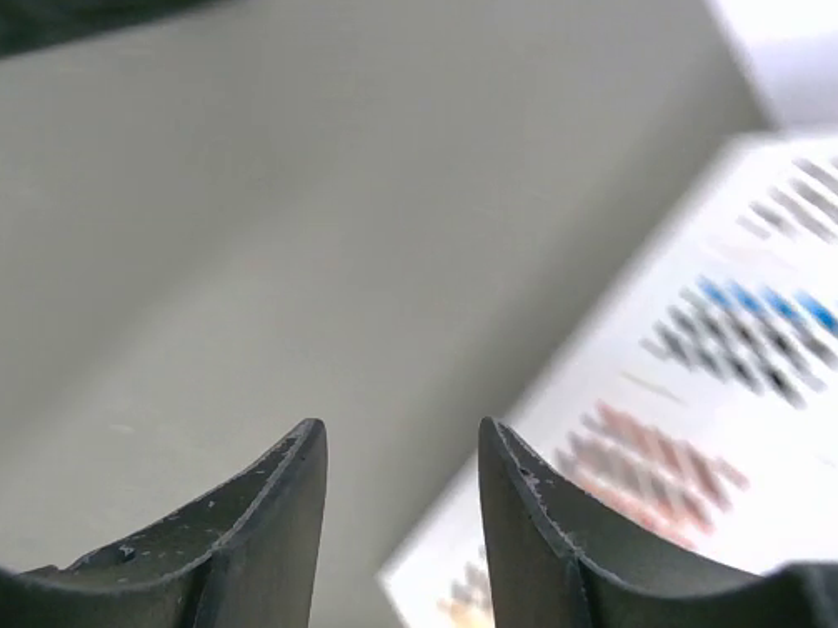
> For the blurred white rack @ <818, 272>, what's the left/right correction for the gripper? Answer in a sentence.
To be in line with the blurred white rack @ <818, 272>, the fingertips should slide 17.5 centimetres to the right.
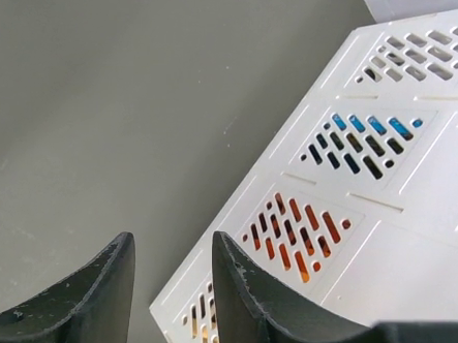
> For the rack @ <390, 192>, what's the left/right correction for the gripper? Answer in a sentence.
To be in line with the rack @ <390, 192>, the fingertips should slide 12.9 centimetres to the right.
